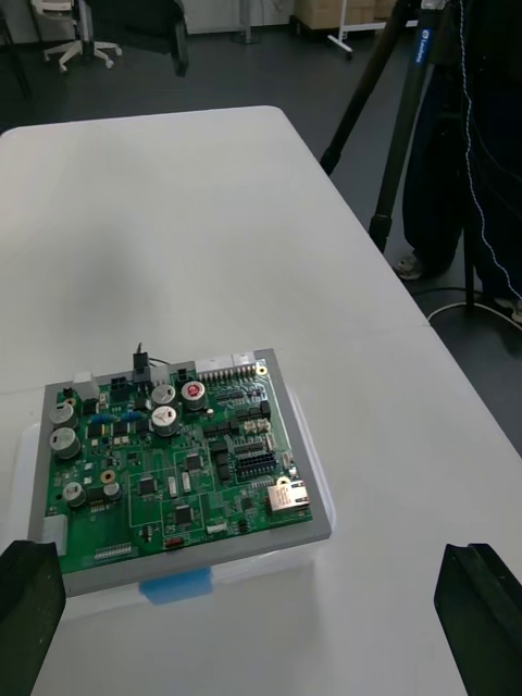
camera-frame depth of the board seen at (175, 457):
12.1 in
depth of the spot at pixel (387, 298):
25.4 in
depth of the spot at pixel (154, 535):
10.7 in
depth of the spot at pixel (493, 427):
19.3 in
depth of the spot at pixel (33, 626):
3.2 in
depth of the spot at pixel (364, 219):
84.6 in
